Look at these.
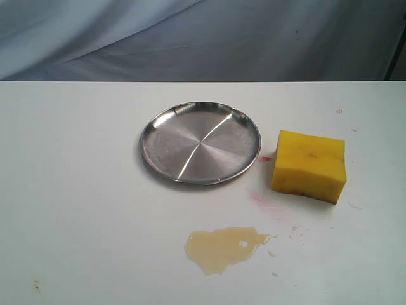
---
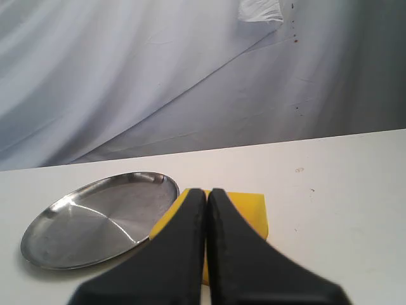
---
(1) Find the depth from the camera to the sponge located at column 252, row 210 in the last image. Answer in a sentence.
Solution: The camera depth at the sponge located at column 252, row 210 in the last image is 39.2 centimeters.
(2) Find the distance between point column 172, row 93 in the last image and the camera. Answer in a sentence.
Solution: Point column 172, row 93 in the last image is at a depth of 124.8 centimeters.
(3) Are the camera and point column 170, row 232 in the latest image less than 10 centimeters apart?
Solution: yep
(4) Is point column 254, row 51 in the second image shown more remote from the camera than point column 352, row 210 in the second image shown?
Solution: yep
